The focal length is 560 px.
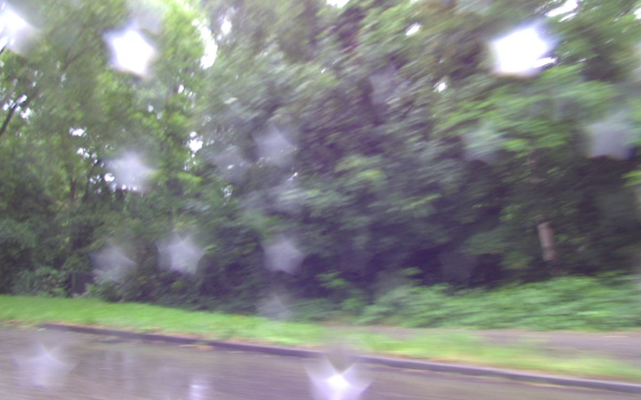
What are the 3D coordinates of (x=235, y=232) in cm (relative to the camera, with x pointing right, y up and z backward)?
(-238, -89, -1555)

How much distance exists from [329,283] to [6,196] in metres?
22.5

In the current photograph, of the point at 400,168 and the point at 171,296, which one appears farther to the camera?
the point at 171,296

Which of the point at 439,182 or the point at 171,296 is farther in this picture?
the point at 171,296

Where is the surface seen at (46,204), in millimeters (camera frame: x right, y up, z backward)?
(-16120, -260, -32211)

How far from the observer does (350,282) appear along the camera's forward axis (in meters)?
14.9

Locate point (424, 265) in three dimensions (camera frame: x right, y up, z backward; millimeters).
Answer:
(2812, -1742, -15559)

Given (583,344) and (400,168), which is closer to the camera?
(583,344)

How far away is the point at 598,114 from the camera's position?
41.2 ft

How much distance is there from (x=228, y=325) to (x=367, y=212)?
514 centimetres

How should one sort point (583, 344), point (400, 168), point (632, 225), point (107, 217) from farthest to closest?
point (107, 217)
point (632, 225)
point (400, 168)
point (583, 344)

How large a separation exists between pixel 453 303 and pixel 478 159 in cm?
480

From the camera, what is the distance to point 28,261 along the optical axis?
27.6 meters

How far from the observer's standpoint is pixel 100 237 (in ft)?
93.5

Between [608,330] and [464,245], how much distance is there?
21.6 feet

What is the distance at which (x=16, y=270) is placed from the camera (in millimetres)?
27006

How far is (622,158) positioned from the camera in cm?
1384

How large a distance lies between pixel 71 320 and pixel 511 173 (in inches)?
443

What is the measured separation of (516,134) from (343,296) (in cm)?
587

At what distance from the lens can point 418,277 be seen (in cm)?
1402

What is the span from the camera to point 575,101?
12646 millimetres

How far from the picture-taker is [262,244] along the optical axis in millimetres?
15640

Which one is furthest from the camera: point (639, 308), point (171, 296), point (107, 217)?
point (107, 217)
